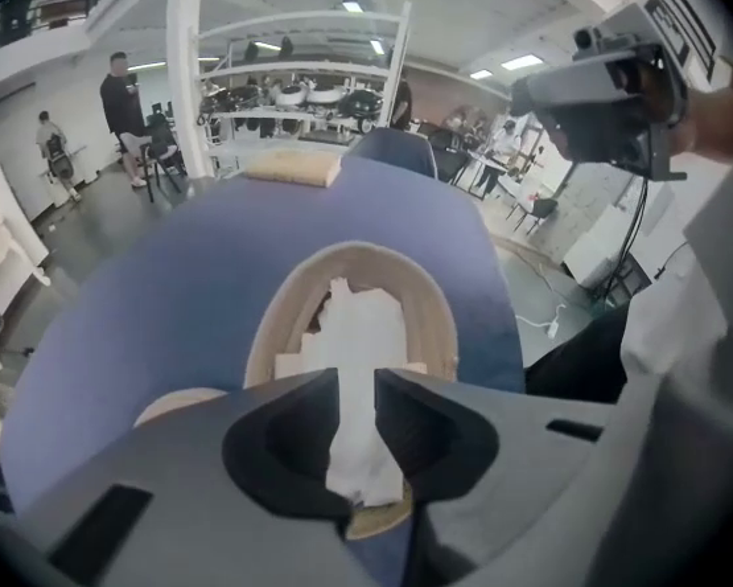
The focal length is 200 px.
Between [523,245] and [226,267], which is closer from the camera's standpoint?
[226,267]

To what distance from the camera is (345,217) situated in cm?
37.9

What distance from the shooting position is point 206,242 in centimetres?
27.3

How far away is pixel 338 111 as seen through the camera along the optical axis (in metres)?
1.225

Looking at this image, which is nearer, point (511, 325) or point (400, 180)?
point (511, 325)

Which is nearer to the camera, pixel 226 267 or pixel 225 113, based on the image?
pixel 226 267

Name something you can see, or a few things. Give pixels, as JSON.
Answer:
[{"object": "box", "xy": [437, 315]}]

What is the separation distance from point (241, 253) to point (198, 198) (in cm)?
24.1

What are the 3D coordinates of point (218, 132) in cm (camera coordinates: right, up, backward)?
(-177.8, 190.8, -158.9)

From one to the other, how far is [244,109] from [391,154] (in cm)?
177.7

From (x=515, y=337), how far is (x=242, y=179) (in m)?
0.677

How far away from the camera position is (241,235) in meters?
0.297

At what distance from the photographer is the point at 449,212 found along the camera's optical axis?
18.98 inches

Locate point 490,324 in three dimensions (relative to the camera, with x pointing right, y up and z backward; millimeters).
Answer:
(190, -50, -281)

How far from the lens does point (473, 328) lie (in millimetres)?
272

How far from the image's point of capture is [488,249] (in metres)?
0.411

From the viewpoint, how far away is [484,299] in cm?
31.2

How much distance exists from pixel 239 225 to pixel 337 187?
0.257 meters
